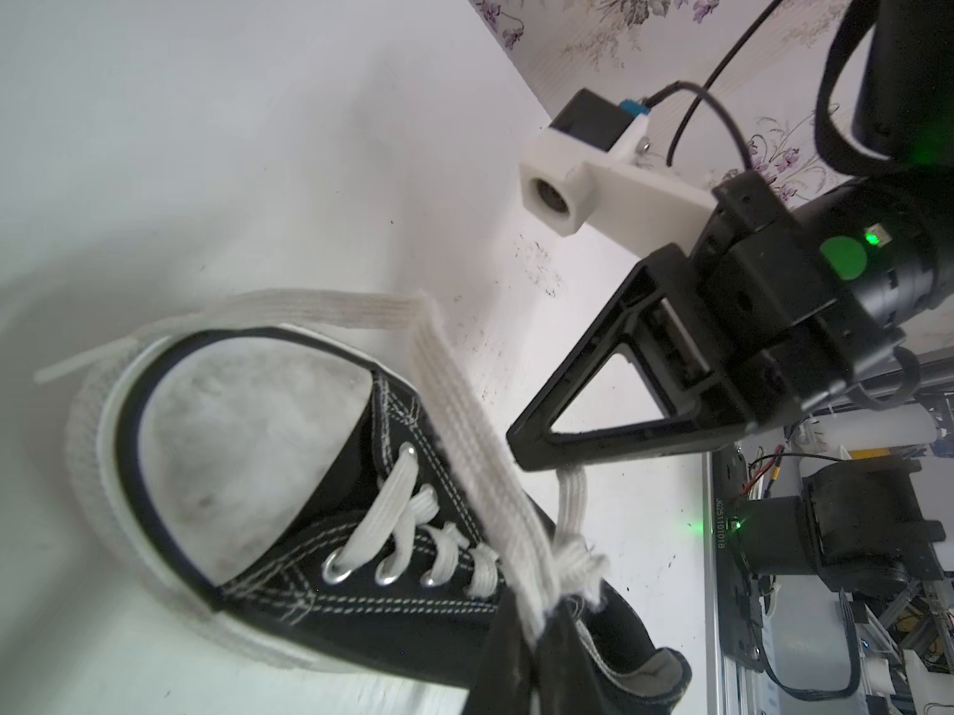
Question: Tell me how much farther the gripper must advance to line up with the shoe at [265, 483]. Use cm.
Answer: approximately 2.0 centimeters

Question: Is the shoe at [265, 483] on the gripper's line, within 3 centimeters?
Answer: no

